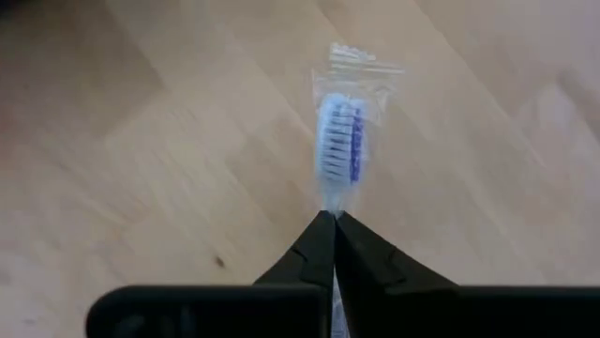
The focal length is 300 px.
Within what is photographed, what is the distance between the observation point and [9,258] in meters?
0.153

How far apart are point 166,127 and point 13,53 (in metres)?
0.094

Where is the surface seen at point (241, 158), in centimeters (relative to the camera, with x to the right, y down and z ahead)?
(-3.1, -0.6, 15.7)

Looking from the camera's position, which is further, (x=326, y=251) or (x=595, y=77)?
(x=595, y=77)

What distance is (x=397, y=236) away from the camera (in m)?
0.153

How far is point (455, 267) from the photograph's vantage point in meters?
0.152

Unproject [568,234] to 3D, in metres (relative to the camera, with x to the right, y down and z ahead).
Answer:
(0.137, 0.033, 0.153)

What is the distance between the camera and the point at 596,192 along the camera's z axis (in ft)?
0.508

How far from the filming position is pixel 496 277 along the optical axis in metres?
0.151

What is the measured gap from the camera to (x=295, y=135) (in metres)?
0.158

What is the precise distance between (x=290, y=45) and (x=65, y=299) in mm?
175

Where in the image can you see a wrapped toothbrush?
(341, 141)

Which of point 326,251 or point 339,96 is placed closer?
point 326,251

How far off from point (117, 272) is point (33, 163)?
7.3 cm

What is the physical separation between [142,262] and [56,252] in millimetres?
45

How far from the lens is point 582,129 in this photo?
0.158m

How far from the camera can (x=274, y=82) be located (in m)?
0.160
